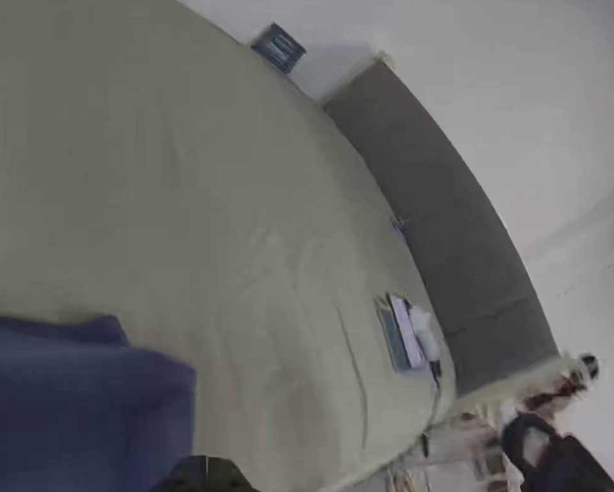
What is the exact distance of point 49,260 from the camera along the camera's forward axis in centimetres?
18.6

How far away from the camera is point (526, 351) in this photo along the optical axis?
0.773 m

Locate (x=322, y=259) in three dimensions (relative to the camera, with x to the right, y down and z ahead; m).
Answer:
(0.024, 0.019, 0.549)

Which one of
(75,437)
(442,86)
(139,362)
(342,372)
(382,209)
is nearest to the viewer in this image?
(75,437)

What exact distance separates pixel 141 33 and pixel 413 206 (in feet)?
2.653

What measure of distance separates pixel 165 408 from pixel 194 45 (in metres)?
0.693

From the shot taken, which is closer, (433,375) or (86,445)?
(86,445)

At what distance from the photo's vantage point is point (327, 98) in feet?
4.379

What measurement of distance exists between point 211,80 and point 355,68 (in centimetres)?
89.7

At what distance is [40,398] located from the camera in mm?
136

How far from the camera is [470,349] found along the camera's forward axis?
0.840 metres

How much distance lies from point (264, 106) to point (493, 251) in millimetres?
656

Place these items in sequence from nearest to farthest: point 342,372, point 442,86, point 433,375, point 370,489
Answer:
point 342,372, point 433,375, point 370,489, point 442,86

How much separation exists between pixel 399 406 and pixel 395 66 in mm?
1327

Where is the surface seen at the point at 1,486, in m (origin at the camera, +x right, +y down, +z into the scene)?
(-0.134, 0.108, 0.095)

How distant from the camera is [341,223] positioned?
701 mm

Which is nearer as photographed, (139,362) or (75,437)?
(75,437)

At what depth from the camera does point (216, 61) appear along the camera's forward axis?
67.7 centimetres

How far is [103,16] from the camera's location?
0.428 meters

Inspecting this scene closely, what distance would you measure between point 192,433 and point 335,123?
3.980ft

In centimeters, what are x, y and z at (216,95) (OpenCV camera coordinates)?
(-13.7, -25.8, 56.8)

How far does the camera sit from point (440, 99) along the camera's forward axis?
1642mm

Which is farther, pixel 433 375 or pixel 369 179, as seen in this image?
pixel 369 179
